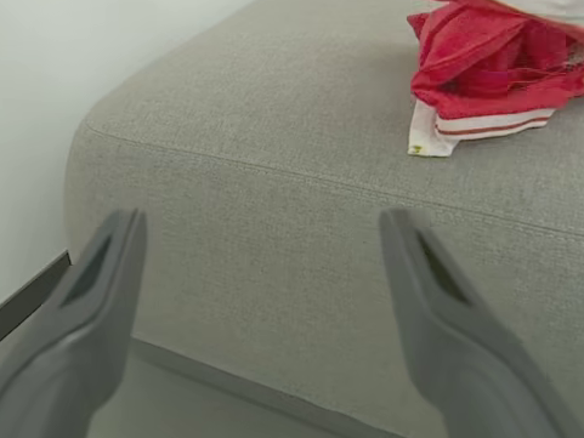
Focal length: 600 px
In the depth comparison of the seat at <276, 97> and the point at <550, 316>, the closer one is the point at <550, 316>.
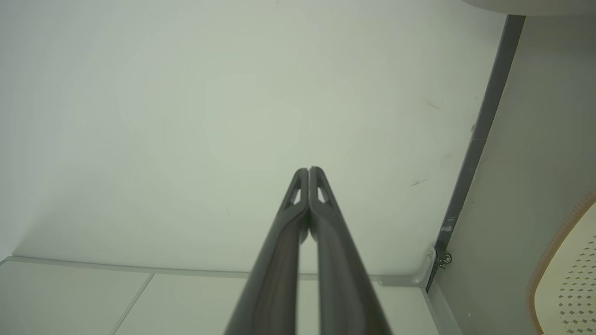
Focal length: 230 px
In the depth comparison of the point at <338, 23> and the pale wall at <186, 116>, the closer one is the point at <338, 23>.
